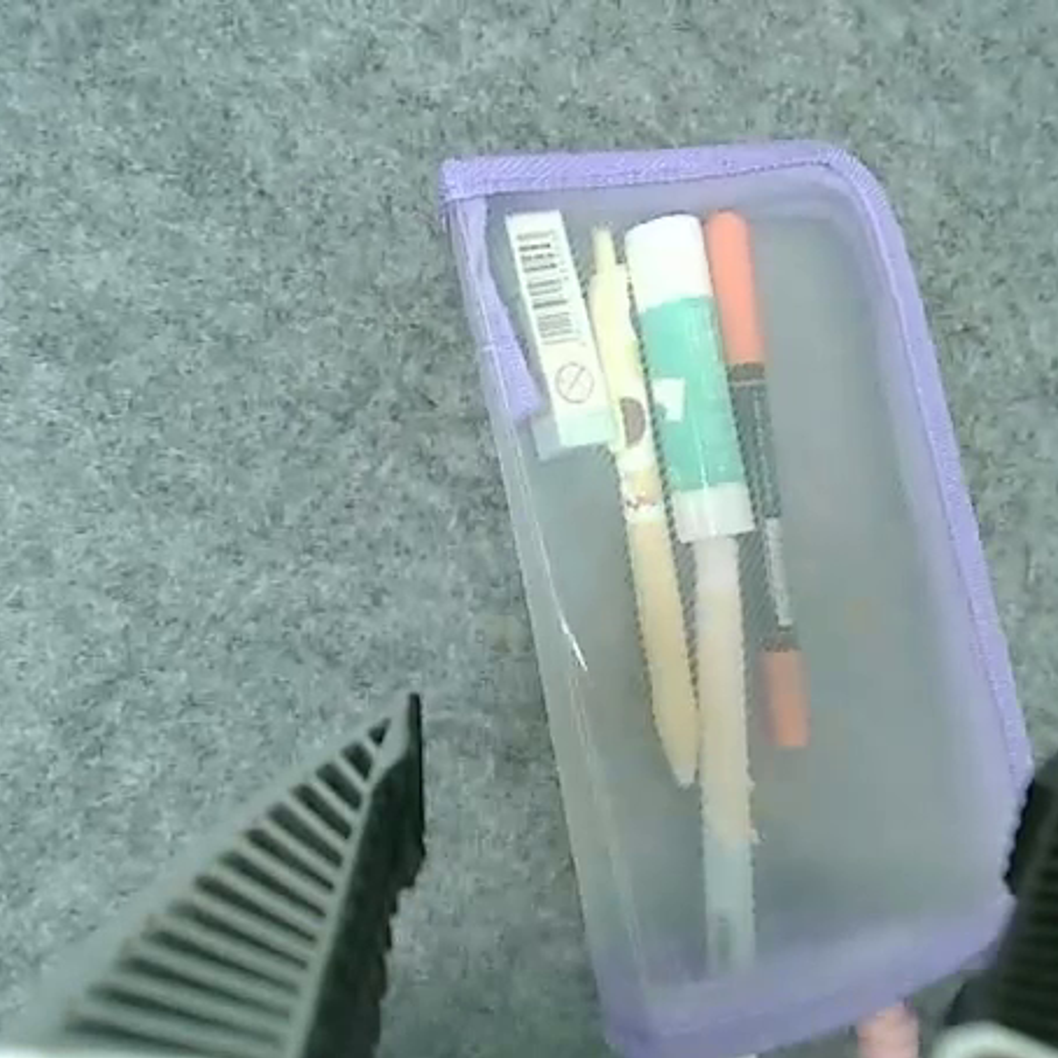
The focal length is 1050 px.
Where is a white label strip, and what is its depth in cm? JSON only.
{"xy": [560, 350], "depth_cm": 26.9}
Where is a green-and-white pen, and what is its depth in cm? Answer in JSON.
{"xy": [693, 397], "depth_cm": 27.4}
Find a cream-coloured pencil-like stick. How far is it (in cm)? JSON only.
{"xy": [651, 595], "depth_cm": 27.2}
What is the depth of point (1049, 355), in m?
0.304
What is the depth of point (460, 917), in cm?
25.7
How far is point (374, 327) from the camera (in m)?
0.260
